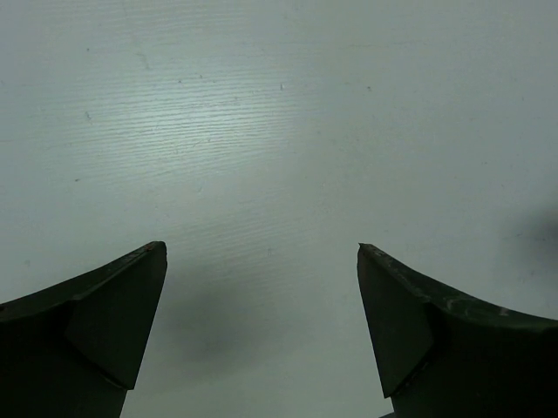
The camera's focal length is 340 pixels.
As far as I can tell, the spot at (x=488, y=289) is 39.2cm from the camera.
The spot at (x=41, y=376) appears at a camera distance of 7.3cm.
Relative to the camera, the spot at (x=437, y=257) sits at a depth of 37.0cm.
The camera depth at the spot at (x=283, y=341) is 32.8cm.
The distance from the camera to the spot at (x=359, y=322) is 34.9cm.
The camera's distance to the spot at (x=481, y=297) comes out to 39.0cm.
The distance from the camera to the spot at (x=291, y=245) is 32.5cm.
